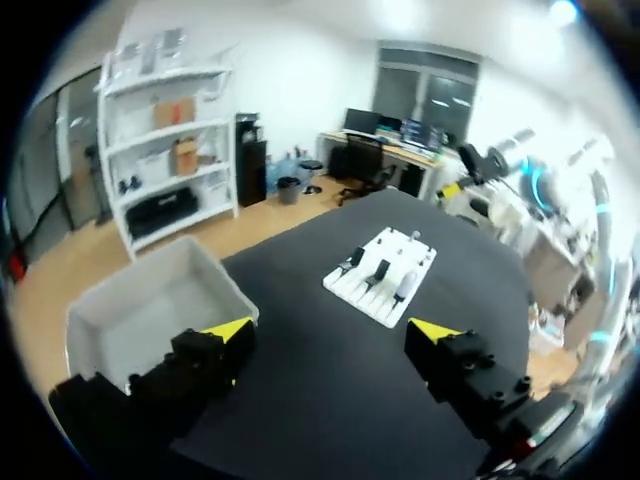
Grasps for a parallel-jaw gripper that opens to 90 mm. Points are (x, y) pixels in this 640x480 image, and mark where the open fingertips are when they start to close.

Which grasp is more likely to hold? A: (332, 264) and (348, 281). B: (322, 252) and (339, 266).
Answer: A

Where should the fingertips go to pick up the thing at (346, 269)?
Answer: [[335, 275], [363, 257]]

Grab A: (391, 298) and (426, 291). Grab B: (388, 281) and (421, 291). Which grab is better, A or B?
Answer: B

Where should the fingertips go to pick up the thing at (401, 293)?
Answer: [[393, 283], [414, 295]]

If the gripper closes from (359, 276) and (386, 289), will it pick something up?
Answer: Yes

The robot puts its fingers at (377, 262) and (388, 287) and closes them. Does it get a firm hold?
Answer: Yes

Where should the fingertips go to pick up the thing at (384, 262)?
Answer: [[361, 273], [395, 271]]

